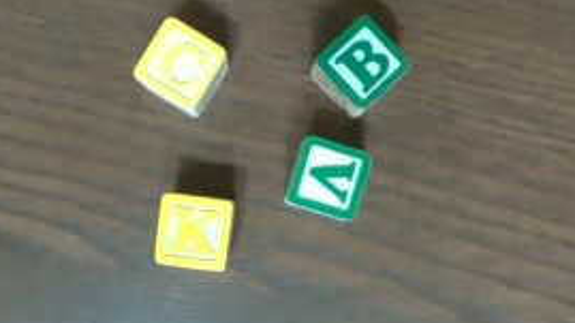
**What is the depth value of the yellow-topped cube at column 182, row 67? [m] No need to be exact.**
The yellow-topped cube at column 182, row 67 sits about 0.29 m away.

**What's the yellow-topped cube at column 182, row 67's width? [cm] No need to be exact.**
roughly 3 cm

